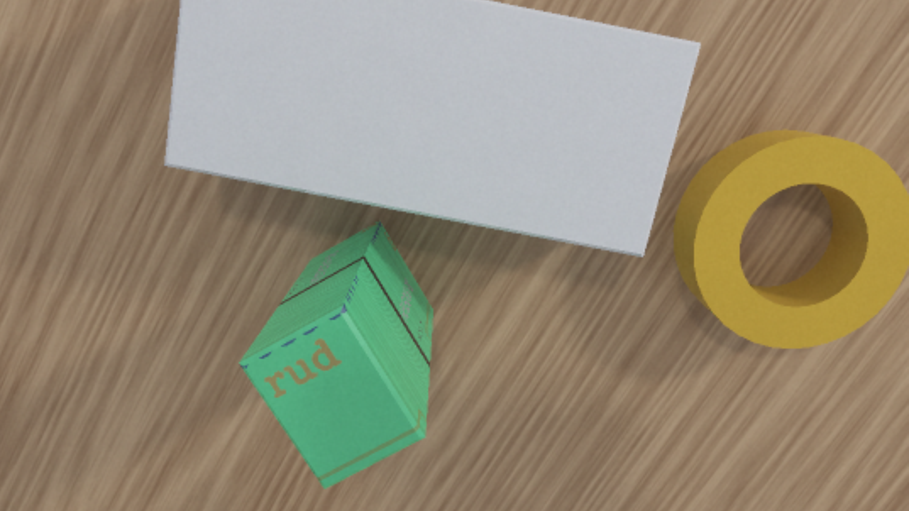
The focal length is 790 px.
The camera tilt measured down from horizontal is 76°.
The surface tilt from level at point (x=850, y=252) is 90°.
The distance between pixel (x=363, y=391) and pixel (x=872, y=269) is 138 millimeters.
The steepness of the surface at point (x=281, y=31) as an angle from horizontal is 0°.
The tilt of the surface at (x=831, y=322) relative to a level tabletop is 0°.
